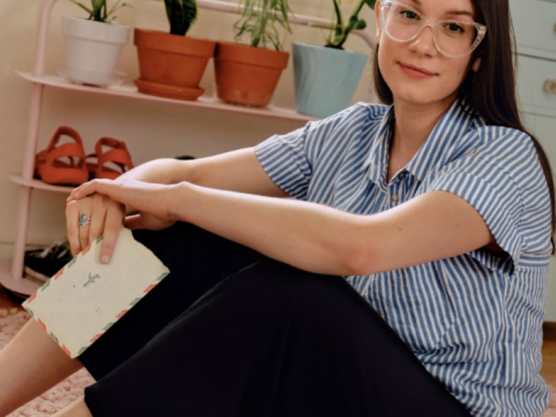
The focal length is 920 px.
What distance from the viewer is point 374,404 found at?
3.45ft

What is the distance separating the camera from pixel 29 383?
4.10 feet

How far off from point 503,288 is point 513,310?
39 mm

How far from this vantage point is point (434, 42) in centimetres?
121

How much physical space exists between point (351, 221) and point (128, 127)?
4.75 ft

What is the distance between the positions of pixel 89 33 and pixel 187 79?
0.81 ft

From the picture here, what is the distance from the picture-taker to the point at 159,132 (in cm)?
246

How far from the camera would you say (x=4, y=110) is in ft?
7.58

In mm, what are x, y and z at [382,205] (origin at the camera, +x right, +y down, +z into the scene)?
(148, -4, 1289)

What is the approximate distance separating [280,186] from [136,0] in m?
1.09

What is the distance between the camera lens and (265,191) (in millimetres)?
1459

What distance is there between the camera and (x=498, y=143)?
46.4 inches

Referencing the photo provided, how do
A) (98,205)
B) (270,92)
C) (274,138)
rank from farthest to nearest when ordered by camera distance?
(270,92)
(274,138)
(98,205)

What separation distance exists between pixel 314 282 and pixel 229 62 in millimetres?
1227

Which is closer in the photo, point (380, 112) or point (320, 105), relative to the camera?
point (380, 112)

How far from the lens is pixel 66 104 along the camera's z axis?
7.76ft

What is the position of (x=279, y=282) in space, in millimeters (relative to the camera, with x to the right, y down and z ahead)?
(2, 84, 1051)

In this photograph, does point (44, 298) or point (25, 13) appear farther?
point (25, 13)

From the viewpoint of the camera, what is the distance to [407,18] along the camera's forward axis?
1247 mm

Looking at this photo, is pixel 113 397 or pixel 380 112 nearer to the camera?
pixel 113 397

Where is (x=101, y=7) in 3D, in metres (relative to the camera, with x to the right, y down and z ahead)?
(-0.41, -0.46, 2.13)

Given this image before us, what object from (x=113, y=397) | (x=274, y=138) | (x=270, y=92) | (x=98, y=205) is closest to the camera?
(x=113, y=397)

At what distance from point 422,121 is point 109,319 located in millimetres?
508
